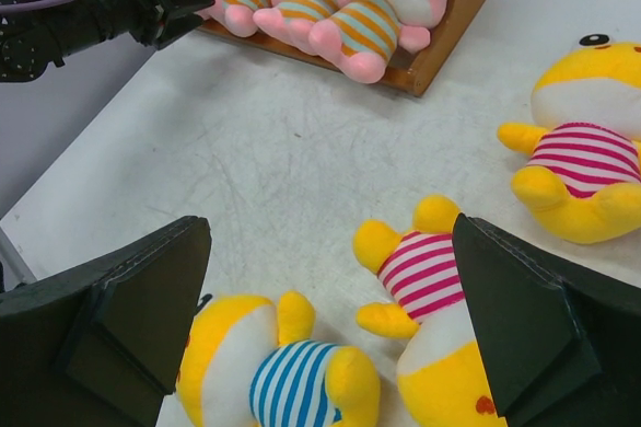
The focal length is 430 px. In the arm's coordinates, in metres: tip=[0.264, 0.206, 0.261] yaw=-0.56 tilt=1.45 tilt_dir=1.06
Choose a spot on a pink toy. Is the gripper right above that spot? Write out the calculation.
Pink toy: at (393, 12)
Going straight down, the gripper lands at: (429, 331)
Gap right in the image: about 0.003 m
Gap up in the image: about 0.331 m
Image right, in the arm's axes = (cos(yaw), sin(yaw)) = (cos(-0.56), sin(-0.56)) = (0.847, -0.531)
Image up, in the arm's axes = (-sin(yaw), cos(yaw)) = (0.531, 0.847)
Move = gap right * image right + gap up * image up = 0.003 * (0.847, -0.531) + 0.331 * (0.531, 0.847) = (0.178, 0.279) m
New position = tip + move = (0.264, 0.206) + (0.178, 0.279) = (0.442, 0.485) m
Distance to move = sqrt(0.178^2 + 0.279^2) = 0.331 m
Lined up (within 0.02 m)? 0.331 >= 0.02, so no
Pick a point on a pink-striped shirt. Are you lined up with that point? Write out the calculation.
Pink-striped shirt: at (592, 158)
Going straight down, the gripper lands at: (429, 331)
Gap right in the image: about 0.137 m
Gap up in the image: about 0.114 m
Image right, in the arm's axes = (cos(yaw), sin(yaw)) = (cos(-0.56), sin(-0.56)) = (0.847, -0.531)
Image up, in the arm's axes = (-sin(yaw), cos(yaw)) = (0.531, 0.847)
Move = gap right * image right + gap up * image up = 0.137 * (0.847, -0.531) + 0.114 * (0.531, 0.847) = (0.177, 0.024) m
New position = tip + move = (0.264, 0.206) + (0.177, 0.024) = (0.441, 0.230) m
Distance to move = sqrt(0.177^2 + 0.024^2) = 0.179 m
Lined up (within 0.02 m)? 0.179 >= 0.02, so no
